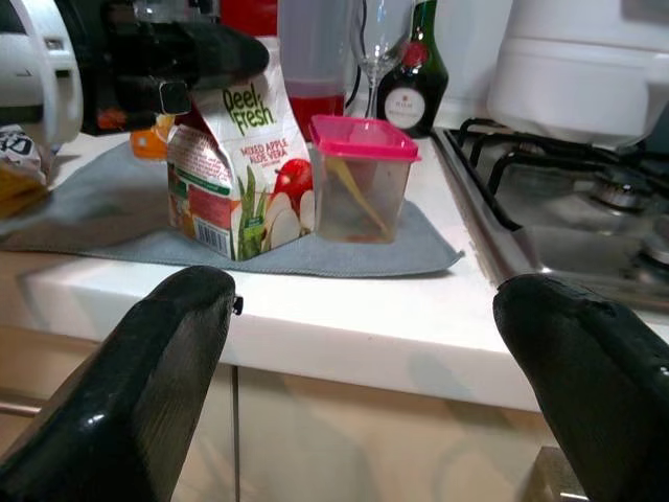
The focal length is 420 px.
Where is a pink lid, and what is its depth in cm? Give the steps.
Pixel: (340, 136)
Endpoints: (312, 134), (414, 142)
Apparent span = sqrt((414 - 312)**2 + (142 - 134)**2) = 102 px
Actual span ~ 6.6 cm
Depth = focal length * actual span / apparent span = 420 * 6.6 / 102 = 27.2 cm
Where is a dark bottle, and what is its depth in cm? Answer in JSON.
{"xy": [412, 89], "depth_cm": 57.2}
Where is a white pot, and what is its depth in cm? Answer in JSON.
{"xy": [581, 75], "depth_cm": 42.4}
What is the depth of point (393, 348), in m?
0.207
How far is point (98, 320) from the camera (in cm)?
22.7
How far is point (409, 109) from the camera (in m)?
0.582
